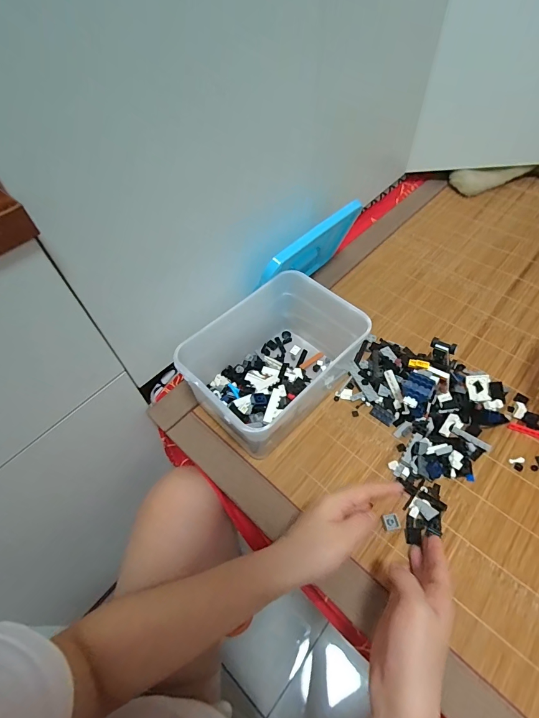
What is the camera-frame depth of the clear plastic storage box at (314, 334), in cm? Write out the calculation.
Opposite edges: (332, 291), (209, 414)
Real size parallel to the image plane: about 23.2 cm
Apparent size = sqrt((332 - 209)^2 + (414 - 291)^2) = 174 px
Focal length: about 350 px
Distance = focal length * real size / apparent size = 350 * 23.2 / 174 = 46.7 cm
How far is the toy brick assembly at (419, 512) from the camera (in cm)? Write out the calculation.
Opposite edges: (413, 479), (421, 545)
Real size parallel to the image plane: about 7.8 cm
Apparent size = sqrt((421 - 413)^2 + (545 - 479)^2) = 66 px
Distance = focal length * real size / apparent size = 350 * 7.8 / 66 = 41.4 cm
